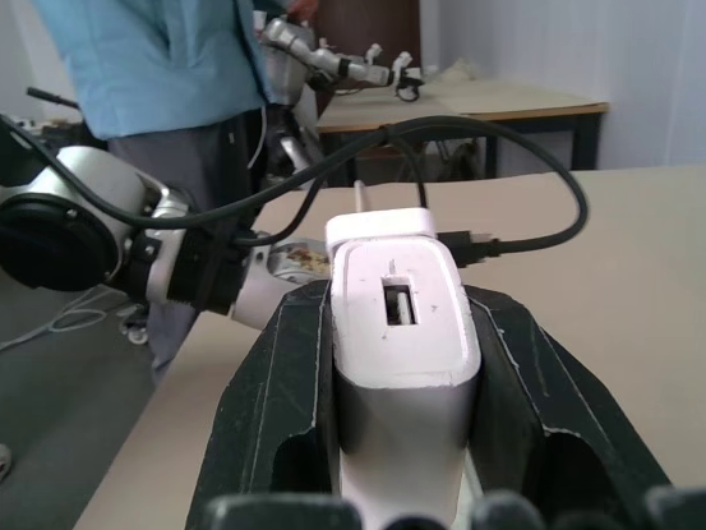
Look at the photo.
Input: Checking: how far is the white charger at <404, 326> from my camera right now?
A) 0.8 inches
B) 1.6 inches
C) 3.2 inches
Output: C
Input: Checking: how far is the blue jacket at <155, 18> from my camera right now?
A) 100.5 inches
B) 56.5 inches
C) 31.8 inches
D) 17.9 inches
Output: C
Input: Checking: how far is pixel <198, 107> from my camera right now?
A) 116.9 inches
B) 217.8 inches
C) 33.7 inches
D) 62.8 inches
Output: C
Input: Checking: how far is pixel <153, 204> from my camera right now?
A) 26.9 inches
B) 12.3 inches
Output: B
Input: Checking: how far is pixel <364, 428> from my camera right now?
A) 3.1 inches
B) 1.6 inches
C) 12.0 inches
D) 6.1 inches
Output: A
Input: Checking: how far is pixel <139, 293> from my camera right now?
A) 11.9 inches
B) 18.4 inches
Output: A
